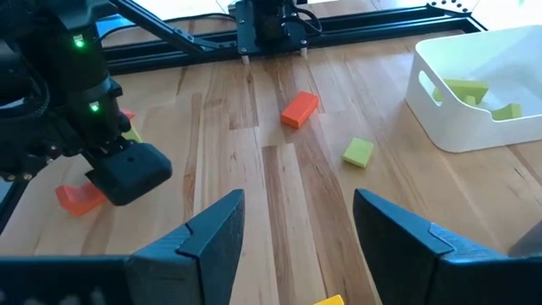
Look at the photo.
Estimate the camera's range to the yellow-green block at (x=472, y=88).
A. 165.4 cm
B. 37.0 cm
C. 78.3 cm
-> B
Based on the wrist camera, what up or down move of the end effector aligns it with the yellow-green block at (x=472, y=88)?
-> Up: 0.8 cm
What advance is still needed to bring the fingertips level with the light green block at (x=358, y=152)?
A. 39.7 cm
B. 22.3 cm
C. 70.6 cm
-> B
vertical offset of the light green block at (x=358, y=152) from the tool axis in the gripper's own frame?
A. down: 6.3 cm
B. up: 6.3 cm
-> A
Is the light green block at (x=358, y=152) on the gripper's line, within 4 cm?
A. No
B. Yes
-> A
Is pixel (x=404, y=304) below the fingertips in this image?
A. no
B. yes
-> B
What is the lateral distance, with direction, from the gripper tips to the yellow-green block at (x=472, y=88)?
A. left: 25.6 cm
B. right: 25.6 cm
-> B
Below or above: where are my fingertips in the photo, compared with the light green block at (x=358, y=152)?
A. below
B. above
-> A
